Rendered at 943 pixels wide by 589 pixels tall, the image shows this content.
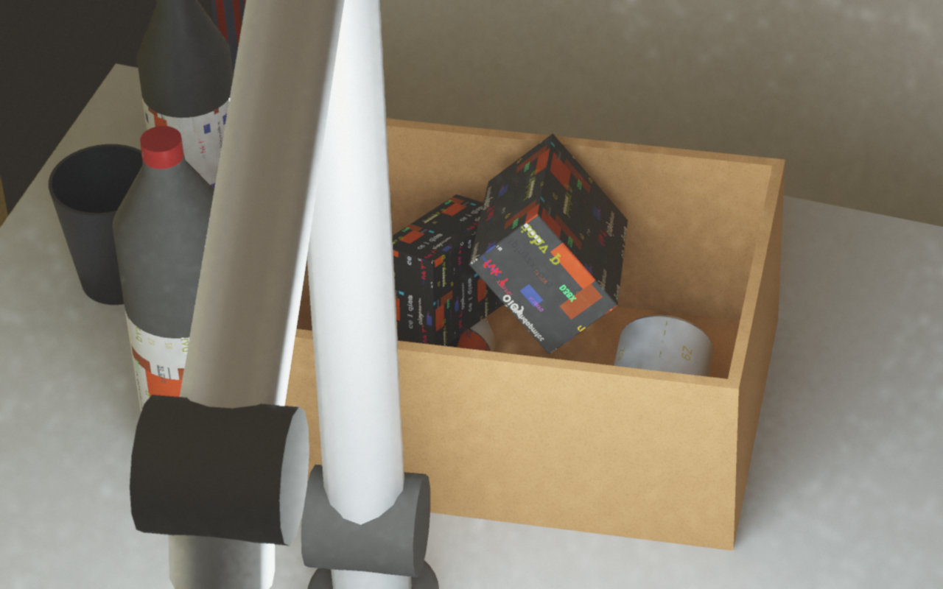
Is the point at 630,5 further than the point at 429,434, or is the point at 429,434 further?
the point at 630,5

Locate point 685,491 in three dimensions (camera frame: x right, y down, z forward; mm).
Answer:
(159, 146, 2237)

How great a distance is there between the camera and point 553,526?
229.3 centimetres

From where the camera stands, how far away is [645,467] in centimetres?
222.8

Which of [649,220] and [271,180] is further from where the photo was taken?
[649,220]

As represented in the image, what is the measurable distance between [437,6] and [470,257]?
0.735m

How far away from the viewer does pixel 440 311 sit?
2.314 metres

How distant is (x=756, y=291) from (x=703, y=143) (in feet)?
2.616

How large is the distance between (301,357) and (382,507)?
162 millimetres

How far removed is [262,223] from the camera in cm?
164.7

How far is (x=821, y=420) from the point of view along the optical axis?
2.369 m

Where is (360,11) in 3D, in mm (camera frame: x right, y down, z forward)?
(-69, -176, 1866)

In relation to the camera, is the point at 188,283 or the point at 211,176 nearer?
the point at 188,283

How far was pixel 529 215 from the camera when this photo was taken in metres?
2.204

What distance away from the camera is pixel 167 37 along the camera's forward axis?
2.405 meters

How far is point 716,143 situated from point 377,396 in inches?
40.36

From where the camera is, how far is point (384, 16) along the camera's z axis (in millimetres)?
3048
